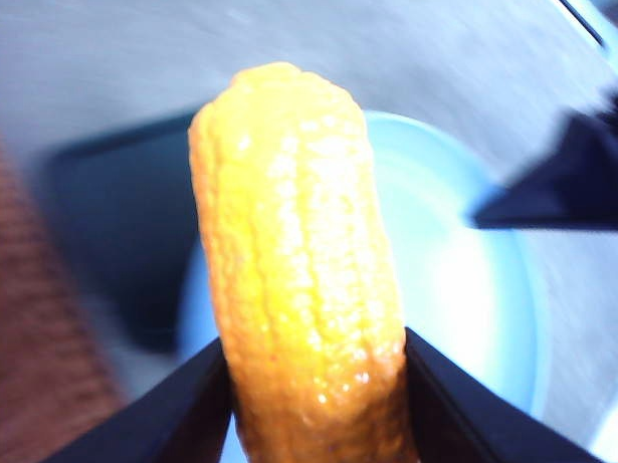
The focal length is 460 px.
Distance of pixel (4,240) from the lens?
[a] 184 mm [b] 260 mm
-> b
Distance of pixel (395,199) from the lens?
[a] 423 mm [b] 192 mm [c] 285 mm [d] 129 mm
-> c
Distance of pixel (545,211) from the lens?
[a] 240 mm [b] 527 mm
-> a
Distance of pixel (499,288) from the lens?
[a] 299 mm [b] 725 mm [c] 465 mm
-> a
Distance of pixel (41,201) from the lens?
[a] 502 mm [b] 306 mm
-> b
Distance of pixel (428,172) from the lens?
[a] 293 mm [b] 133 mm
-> a
